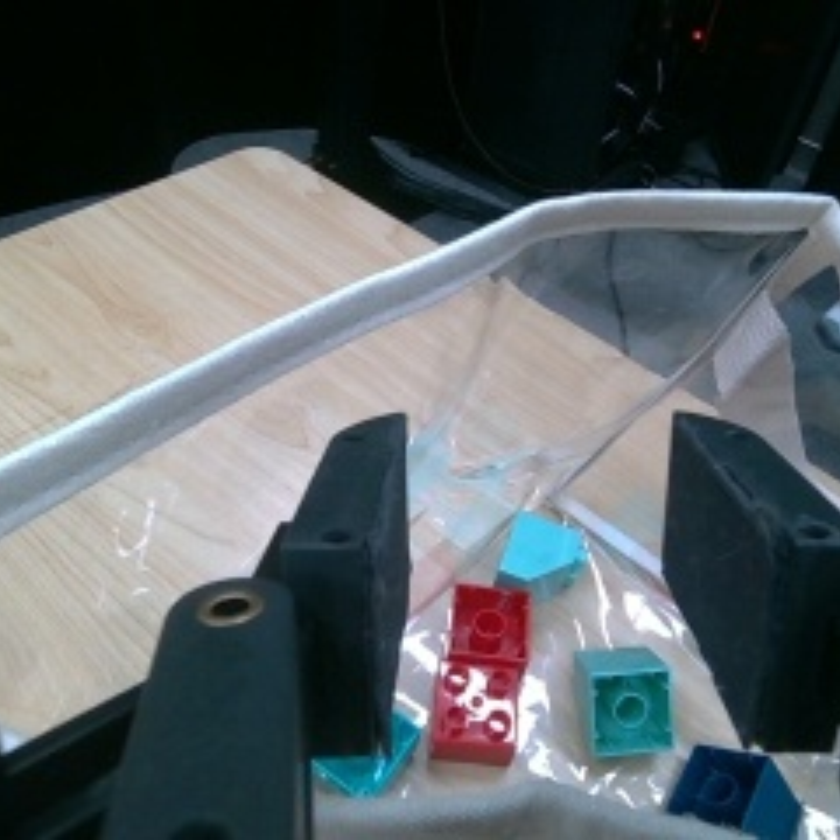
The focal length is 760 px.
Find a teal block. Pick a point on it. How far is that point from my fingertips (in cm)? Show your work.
Where the fingertips would meet: pixel (535, 464), depth ≈ 11.2 cm
Teal block: pixel (621, 677), depth ≈ 29.0 cm
Ahead = object depth - fingertip depth = 29.0 - 11.2 = 17.8 cm
Right of the fingertips ≈ 4.7 cm
Down from the fingertips ≈ 9.2 cm
Total distance = √(ahead² + right² + down²) = √(17.8² + 4.7² + 9.2²) = 20.6 cm
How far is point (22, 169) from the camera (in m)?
1.250
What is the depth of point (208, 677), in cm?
5.8
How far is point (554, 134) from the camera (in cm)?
156.2
